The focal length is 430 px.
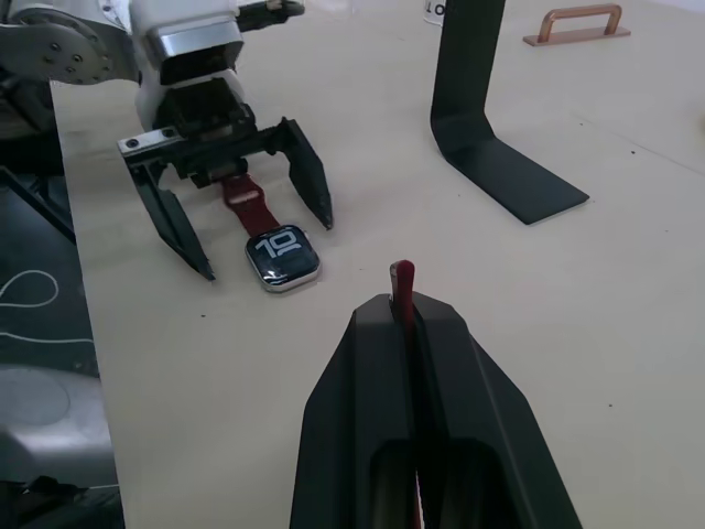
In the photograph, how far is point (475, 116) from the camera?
347mm

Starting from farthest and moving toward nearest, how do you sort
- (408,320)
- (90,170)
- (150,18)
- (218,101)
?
(90,170) > (218,101) > (150,18) > (408,320)

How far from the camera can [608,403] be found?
0.608 feet

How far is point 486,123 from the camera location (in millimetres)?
349

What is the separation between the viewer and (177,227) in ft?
0.79

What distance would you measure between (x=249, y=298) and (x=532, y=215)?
0.609ft

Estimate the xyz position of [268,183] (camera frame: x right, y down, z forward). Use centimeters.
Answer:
(-6.0, -5.7, 31.0)

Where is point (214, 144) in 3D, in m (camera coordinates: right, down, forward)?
(-0.082, -0.071, 0.257)

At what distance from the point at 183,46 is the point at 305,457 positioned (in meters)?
0.20

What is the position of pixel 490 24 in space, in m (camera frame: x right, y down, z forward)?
(0.097, -0.166, 0.297)

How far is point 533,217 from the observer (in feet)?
0.91

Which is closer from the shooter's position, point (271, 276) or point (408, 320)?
point (408, 320)

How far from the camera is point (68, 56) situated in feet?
0.85

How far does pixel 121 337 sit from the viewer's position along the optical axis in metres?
0.22

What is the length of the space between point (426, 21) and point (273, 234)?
487 millimetres

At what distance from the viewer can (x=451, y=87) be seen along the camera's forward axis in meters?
0.32

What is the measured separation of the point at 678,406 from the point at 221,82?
0.933 ft

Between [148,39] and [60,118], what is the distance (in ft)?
0.89

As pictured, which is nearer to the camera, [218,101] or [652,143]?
[218,101]

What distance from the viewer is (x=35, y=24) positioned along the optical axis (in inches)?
9.61

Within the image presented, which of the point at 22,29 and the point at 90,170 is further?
the point at 90,170

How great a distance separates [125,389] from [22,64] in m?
0.21

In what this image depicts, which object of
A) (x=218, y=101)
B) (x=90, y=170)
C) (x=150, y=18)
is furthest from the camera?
(x=90, y=170)
